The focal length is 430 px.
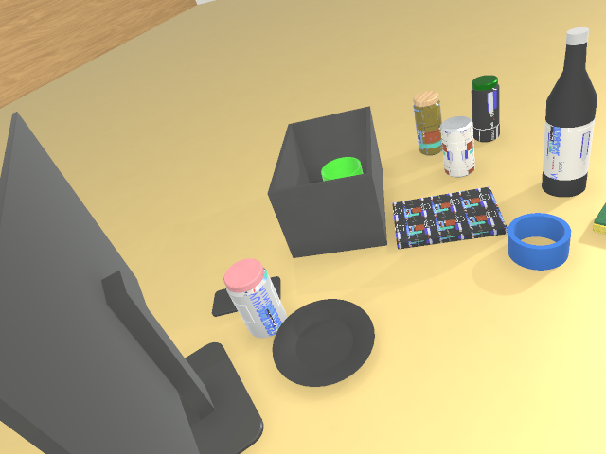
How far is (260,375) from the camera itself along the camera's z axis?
27.97 inches

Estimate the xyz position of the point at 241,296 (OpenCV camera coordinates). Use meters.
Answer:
(-0.099, 0.113, 0.701)

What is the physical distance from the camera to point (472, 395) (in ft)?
1.93

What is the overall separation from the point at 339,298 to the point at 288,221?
0.601 feet

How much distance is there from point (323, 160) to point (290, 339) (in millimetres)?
513

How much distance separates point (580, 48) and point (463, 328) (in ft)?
1.59

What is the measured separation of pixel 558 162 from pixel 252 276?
59.7cm

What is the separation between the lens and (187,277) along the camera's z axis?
97.3 cm

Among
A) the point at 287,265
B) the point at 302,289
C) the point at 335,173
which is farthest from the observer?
the point at 335,173

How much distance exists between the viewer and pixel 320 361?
2.279 ft

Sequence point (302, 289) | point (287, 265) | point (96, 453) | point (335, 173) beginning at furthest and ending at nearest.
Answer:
1. point (335, 173)
2. point (287, 265)
3. point (302, 289)
4. point (96, 453)

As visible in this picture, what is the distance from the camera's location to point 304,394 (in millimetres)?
661

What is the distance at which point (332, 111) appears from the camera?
147.0 centimetres

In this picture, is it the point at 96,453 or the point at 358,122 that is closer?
the point at 96,453

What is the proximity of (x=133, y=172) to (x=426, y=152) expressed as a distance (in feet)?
3.36

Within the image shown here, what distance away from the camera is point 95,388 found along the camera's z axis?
13.07 inches

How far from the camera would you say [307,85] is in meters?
1.74

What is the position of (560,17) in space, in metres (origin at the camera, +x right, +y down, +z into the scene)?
(0.925, -0.755, 1.556)

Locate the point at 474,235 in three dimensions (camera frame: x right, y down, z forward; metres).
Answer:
(0.324, 0.017, 0.814)

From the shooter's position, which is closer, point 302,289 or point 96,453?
point 96,453

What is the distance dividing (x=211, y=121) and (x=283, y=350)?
1228mm

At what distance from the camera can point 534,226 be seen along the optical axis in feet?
2.51
